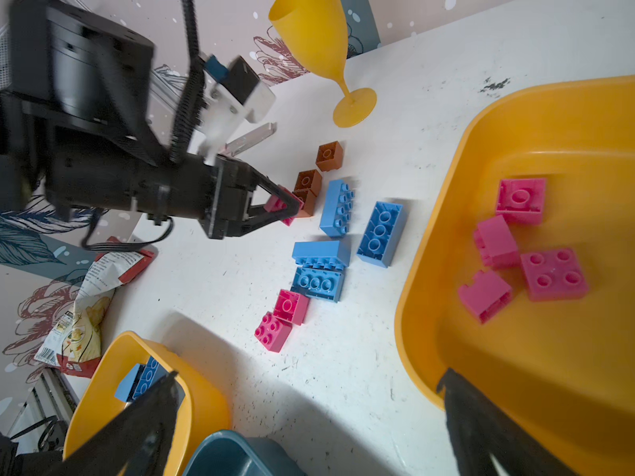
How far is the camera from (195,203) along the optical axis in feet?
0.76

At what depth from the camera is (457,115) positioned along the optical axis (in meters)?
0.33

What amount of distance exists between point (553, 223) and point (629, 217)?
0.04m

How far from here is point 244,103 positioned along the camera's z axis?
23.5 centimetres

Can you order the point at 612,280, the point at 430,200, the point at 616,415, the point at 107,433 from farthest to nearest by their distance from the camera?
the point at 430,200 > the point at 612,280 > the point at 616,415 > the point at 107,433

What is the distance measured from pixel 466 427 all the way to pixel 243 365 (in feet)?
1.01

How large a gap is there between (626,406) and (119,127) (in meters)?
0.37

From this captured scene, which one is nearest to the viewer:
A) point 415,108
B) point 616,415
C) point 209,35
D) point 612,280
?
point 616,415

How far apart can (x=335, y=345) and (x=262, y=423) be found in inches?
4.54

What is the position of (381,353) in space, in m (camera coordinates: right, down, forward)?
(0.062, 0.104, 0.261)

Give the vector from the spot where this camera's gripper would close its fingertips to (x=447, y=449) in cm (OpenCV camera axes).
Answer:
(10.2, 10.3, 11.4)

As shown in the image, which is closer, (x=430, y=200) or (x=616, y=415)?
(x=616, y=415)

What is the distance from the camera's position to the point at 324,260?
31.0cm

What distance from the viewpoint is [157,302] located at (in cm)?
49.7

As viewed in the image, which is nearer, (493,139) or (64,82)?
(64,82)

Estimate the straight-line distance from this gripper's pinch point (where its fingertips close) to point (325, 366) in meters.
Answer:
0.20

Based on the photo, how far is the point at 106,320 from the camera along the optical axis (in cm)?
57.2

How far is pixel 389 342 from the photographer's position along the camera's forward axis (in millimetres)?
262

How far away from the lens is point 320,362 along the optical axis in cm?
28.8

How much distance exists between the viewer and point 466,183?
0.25 m

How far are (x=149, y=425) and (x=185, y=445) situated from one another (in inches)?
9.27

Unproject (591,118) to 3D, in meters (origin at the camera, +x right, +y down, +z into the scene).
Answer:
(0.216, -0.088, 0.214)

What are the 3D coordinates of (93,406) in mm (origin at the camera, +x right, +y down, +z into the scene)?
(-326, 230, 385)

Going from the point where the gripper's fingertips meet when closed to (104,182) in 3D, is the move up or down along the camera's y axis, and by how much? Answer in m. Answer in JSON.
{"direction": "up", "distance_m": 0.087}

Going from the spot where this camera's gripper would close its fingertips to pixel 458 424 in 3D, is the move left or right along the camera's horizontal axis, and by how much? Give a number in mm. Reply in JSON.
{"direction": "right", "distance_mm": 47}

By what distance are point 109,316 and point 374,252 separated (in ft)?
1.98

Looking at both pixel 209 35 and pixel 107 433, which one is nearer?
pixel 107 433
